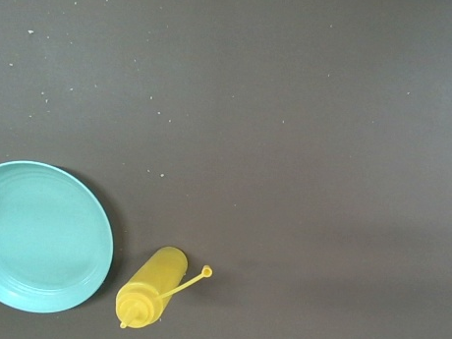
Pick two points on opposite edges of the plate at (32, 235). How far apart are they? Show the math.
Real size ≈ 19.7 cm
Edges: (32, 162), (32, 311)
Size in pixels = 311 − 162 = 149 px
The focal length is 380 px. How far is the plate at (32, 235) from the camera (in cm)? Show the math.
Depth = focal length × real size / size in pixels = 380 × 19.7 / 149 = 50.2 cm
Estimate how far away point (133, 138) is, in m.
0.473
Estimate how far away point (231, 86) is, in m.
0.460
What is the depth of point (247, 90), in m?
0.461
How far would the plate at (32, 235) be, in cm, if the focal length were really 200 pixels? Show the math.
Depth = focal length × real size / size in pixels = 200 × 19.7 / 149 = 26.4 cm
